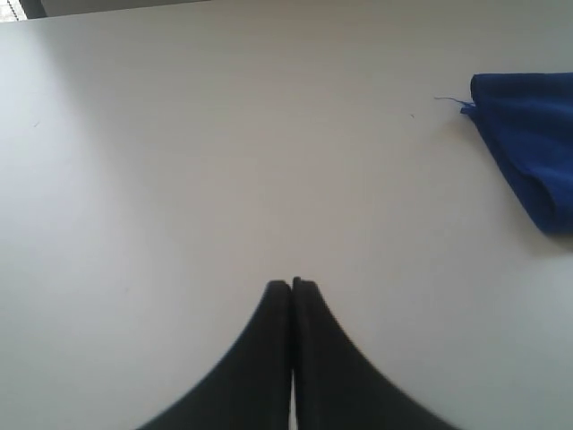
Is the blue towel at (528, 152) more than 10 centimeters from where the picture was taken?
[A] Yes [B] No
[A]
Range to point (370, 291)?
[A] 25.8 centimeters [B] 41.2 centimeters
[A]
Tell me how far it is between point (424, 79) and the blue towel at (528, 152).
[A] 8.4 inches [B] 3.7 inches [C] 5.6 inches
[C]
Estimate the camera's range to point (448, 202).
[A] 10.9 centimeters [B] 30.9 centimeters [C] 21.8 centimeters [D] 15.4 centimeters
[B]
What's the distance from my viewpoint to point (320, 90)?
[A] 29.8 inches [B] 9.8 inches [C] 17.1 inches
[C]
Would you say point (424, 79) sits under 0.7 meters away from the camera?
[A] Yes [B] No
[A]
